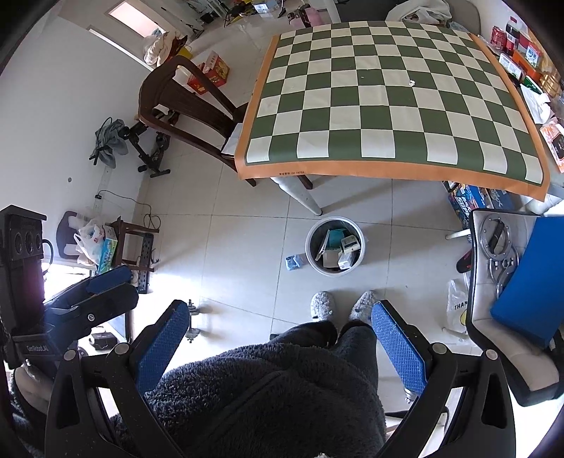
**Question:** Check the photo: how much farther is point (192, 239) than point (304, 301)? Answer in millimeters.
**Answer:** Roughly 407 mm.

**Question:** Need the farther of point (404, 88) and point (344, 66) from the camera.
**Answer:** Point (344, 66).

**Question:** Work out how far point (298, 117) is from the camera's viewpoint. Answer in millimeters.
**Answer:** Roughly 492 mm.

